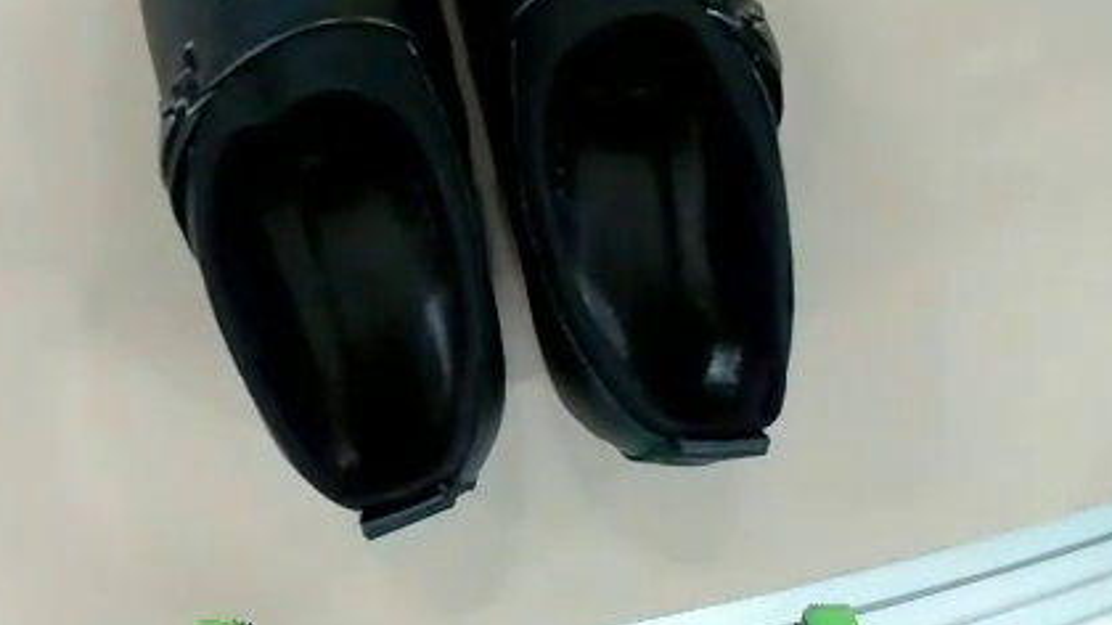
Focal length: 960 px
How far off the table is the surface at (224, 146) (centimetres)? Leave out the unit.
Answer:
9.4
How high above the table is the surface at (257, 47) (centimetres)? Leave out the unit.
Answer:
9.2
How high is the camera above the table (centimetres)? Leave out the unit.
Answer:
30.9
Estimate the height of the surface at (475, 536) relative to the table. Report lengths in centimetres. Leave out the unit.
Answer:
0.0
